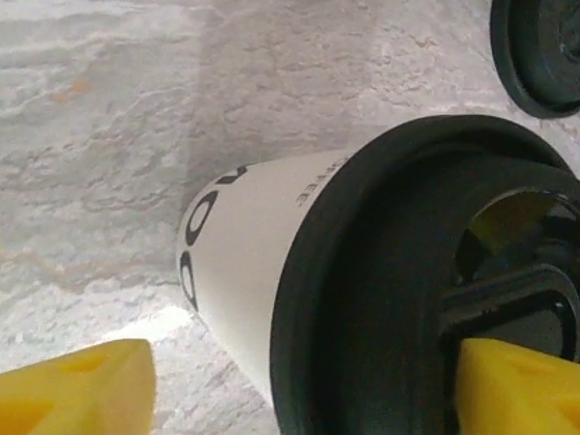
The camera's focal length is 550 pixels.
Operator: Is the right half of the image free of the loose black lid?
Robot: No
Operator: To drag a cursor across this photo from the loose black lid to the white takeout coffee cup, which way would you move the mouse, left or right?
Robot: Left
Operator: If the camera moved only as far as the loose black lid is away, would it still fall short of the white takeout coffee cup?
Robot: No
